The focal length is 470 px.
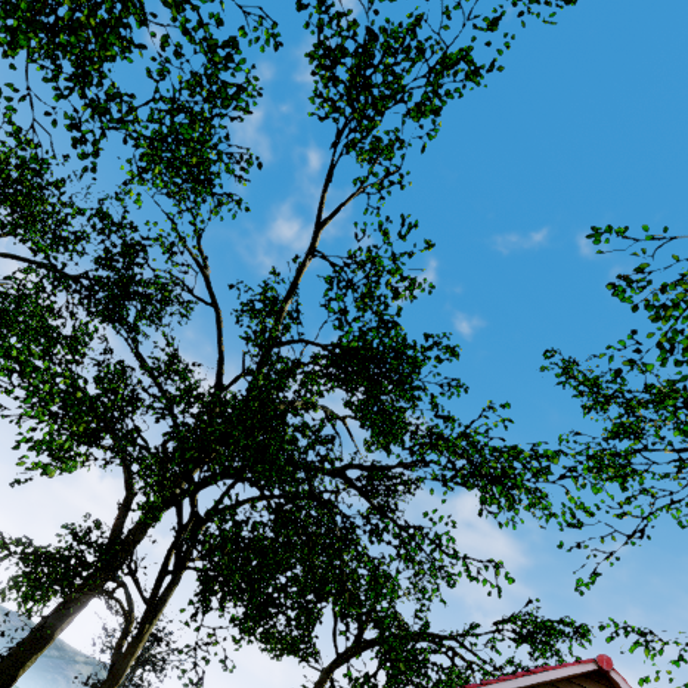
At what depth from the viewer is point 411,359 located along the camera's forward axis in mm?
20103

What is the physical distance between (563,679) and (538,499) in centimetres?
452

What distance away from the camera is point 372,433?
21.1 m

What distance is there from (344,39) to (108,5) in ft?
34.2

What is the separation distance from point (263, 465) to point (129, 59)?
742cm

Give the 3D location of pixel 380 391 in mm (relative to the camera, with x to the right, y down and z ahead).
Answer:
(1588, 2242, 21306)

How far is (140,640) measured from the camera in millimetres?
12552

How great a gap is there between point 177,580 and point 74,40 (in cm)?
1367

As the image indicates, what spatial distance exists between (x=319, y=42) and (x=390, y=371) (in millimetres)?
12478

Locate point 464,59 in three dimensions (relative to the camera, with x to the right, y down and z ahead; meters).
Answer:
(3.65, -8.66, 15.04)

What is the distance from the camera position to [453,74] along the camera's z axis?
15.1 metres

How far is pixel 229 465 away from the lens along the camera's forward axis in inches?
423

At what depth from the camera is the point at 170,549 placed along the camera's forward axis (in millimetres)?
12268

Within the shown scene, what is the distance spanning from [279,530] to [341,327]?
517 inches

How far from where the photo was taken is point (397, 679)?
564 inches

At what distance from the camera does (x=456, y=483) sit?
1456 centimetres

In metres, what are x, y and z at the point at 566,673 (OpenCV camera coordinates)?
(5.16, 7.73, 10.87)

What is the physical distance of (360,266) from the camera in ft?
55.6
